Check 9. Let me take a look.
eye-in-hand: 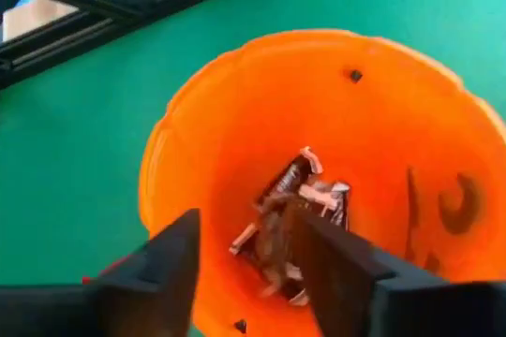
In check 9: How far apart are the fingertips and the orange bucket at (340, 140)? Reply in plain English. roughly 16.4 centimeters
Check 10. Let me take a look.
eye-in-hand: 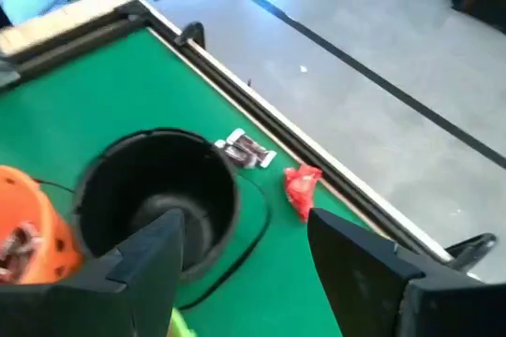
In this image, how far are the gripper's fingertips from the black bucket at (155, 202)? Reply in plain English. I estimate 34.6 centimeters.
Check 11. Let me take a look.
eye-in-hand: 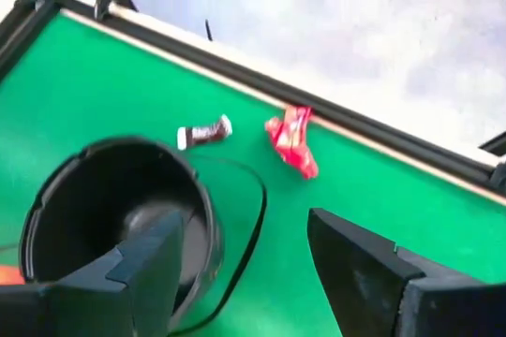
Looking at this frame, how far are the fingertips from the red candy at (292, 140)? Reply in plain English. Looks like 26.3 centimeters.
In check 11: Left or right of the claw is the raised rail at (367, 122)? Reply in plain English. My answer: right.
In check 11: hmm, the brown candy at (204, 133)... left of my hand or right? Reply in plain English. The answer is left.
